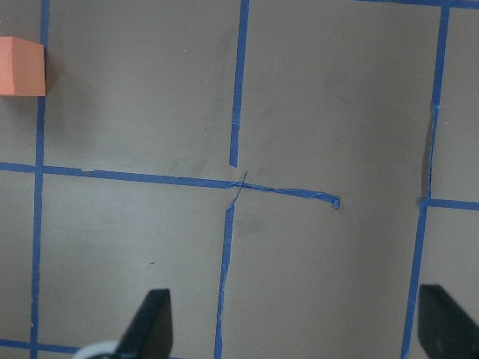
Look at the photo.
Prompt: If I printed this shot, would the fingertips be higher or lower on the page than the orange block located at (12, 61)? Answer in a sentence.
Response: The fingertips are lower in the shot.

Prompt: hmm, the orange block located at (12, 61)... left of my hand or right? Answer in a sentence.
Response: To center on the orange block located at (12, 61), the arm must translate left.

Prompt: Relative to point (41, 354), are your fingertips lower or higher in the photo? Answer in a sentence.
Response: The fingertips are higher in the photo.

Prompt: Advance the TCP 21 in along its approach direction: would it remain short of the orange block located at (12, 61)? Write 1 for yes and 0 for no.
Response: 0

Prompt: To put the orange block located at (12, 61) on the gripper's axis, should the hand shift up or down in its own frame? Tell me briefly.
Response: It's up in the gripper's frame.

